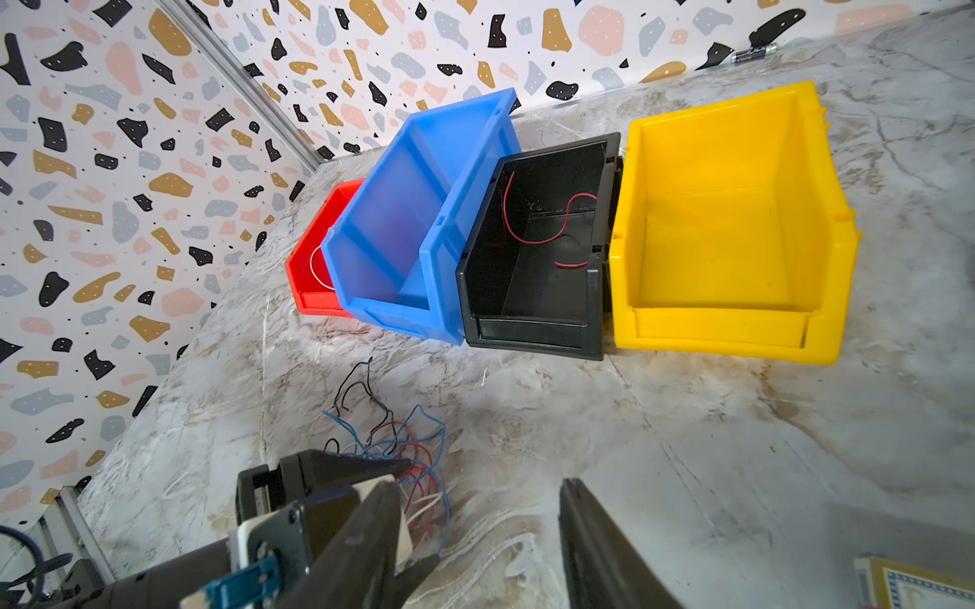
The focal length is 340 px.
Compared with the left side of the image, does the right side show more or less of the yellow bin at (x=736, y=237)?
=> More
If the yellow bin at (x=736, y=237) were pushed a little toward the right edge of the frame, would it get farther from the centre?
=> Yes
